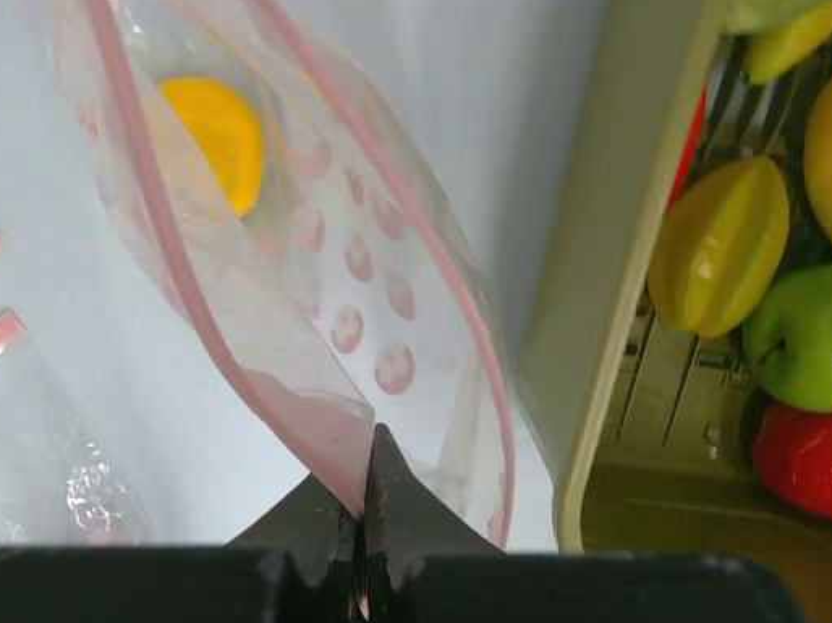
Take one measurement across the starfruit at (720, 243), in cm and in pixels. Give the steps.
Actual size: about 9.1 cm
Edges: (687, 331), (754, 155)
Size in pixels = sqrt((754 - 687)^2 + (331 - 155)^2) = 188 px
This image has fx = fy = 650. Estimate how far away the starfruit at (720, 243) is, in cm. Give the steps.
Depth = focal length * actual size / size in pixels = 650 * 9.1 / 188 = 31.5 cm
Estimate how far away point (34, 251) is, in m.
0.369
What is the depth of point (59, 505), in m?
0.415
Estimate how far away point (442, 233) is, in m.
0.361
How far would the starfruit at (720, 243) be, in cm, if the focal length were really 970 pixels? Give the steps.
Depth = focal length * actual size / size in pixels = 970 * 9.1 / 188 = 47.0 cm
